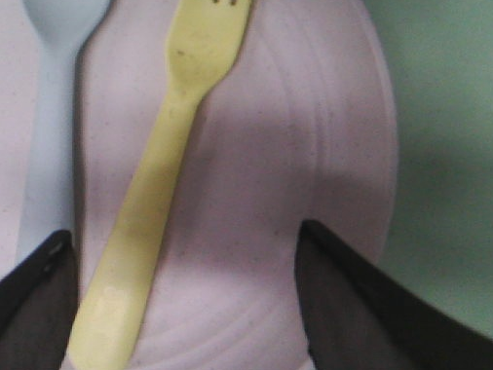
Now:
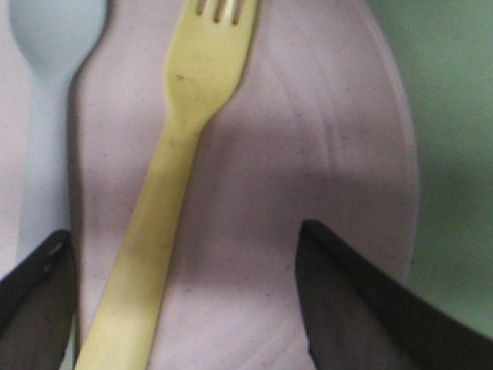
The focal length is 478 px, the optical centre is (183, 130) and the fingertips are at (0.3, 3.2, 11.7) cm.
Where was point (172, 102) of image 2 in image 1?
[173, 75]
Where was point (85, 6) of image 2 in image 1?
out of view
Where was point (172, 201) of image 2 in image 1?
[169, 169]
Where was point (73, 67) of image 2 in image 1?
[81, 38]
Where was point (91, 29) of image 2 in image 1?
[98, 2]
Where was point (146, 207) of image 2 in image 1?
[143, 179]
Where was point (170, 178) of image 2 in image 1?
[169, 146]
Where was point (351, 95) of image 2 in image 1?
[339, 75]
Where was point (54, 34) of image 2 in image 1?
[63, 6]
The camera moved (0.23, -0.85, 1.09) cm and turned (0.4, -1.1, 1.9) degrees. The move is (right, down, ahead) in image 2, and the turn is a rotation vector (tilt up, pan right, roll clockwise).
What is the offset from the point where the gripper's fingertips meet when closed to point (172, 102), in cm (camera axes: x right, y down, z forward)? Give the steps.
Same point in image 1: (173, 75)
Lens distortion: small
Corrected for the turn = (173, 75) rotated by (-0.4, 1.1, -1.9) degrees = (180, 79)
Disparity in y = 79 - 102 = -23 px
Pixels from centre = 79 - 130 = -51 px
Depth = (focal length * move down - pixels from centre * move ahead) / disparity = (478 * (-0.85) - (-51) * 1.09) / (-23) = (-406.3 - (-55.59)) / (-23) = -350.71 / (-23) = 15.2 cm
Right of the camera = (x - centre x) * depth / focal length = (172 - 183) * 15.2 / 478 = -0.3 cm
Down from the camera = (y - centre y) * depth / focal length = (102 - 130) * 15.2 / 478 = -0.9 cm
Offset = (right, down, depth) - fingertips = (-0.3, -0.9, 15.2) - (0.3, 3.2, 11.7) = (-0.6, -4.1, 3.5) cm
Would closing now pinch that exact spot? no
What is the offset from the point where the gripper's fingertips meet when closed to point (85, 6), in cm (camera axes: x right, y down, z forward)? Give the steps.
Same point in image 1: out of view, so can't triangulate
Depth by eye: about 15.3 cm
Right of the camera = (x - centre x) * depth / focal length = (85 - 183) * 15.3 / 478 = -3.1 cm
Down from the camera = (y - centre y) * depth / focal length = (6 - 130) * 15.3 / 478 = -4.0 cm
Offset = (right, down, depth) - fingertips = (-3.1, -4.0, 15.3) - (0.3, 3.2, 11.7) = (-3.4, -7.2, 3.6) cm
Would closing now pinch that exact spot? no
